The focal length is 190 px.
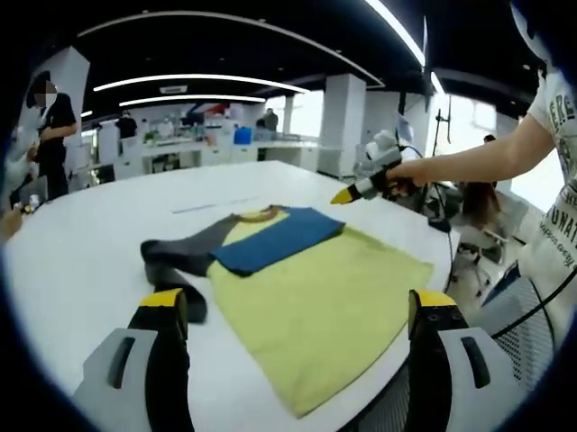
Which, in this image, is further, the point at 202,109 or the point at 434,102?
the point at 202,109

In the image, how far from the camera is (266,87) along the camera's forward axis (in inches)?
205.70

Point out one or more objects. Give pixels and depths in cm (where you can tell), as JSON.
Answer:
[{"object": "desk", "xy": [81, 261]}, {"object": "garment", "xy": [325, 297], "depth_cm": 26.0}, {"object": "grey sleeve", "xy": [176, 256], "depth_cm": 27.1}]

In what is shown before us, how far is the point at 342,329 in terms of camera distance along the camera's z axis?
0.207 meters

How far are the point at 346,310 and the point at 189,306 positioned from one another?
0.216 meters

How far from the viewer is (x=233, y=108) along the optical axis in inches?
212.26

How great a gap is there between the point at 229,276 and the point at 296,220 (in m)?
0.232

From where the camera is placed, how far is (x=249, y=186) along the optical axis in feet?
2.350

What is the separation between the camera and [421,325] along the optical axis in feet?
0.225

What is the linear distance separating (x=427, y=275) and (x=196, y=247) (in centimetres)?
45.8

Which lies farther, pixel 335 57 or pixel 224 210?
pixel 335 57

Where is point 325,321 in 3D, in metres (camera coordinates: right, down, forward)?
(0.038, 0.144, 0.219)

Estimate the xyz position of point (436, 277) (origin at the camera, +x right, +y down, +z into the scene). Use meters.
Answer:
(0.287, 0.136, 0.300)

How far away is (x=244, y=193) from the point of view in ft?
2.118

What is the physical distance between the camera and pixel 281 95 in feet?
18.000

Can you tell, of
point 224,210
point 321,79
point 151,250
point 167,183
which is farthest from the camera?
point 321,79

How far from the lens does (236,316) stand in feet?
0.698

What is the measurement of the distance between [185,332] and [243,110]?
6.707 metres
